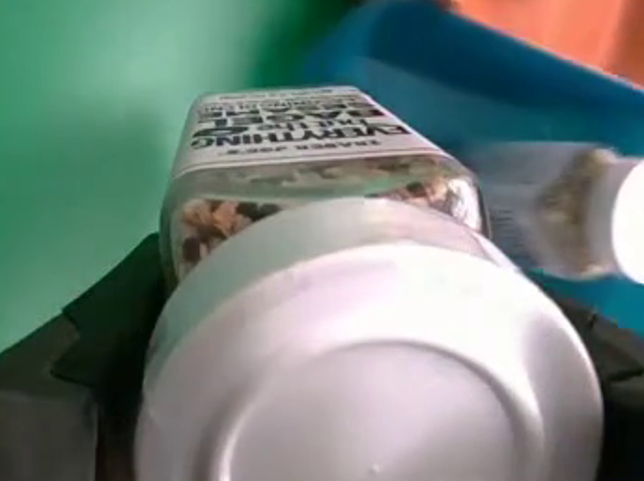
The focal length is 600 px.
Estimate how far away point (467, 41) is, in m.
0.25
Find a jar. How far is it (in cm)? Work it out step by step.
Pixel: (284, 148)
Edge pixels: (166, 194), (433, 145)
Size in pixels = √((433 - 166)² + (194 - 145)²) = 271 px
Real size ≈ 3.9 cm
Depth = focal length × real size / size in pixels = 600 × 3.9 / 271 = 8.6 cm
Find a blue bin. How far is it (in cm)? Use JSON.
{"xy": [475, 88], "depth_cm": 30.3}
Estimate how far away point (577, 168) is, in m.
0.23
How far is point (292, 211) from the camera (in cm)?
6.7
